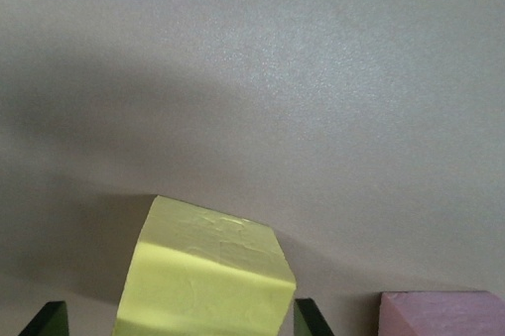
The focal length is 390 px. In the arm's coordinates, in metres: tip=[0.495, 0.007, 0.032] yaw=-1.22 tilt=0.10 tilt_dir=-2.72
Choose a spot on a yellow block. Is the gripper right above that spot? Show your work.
Yellow block: at (204, 306)
Spot straight below the gripper: (181, 304)
Offset right in the picture ≈ 0.011 m
Offset up in the picture ≈ 0.014 m
Picture right, in the arm's axes = (cos(yaw), sin(yaw)) = (cos(-1.22), sin(-1.22)) = (0.344, -0.939)
Picture up, in the arm's axes = (-sin(yaw), cos(yaw)) = (0.939, 0.344)
Move = offset right × picture right + offset up × picture up = 0.011 × (0.344, -0.939) + 0.014 × (0.939, 0.344) = (0.017, -0.006) m
New position = tip + move = (0.495, 0.007) + (0.017, -0.006) = (0.512, 0.001) m
Distance to move = √(0.017² + (-0.006)²) = 0.018 m
Lined up (within 0.02 m)? 0.018 < 0.02, so yes
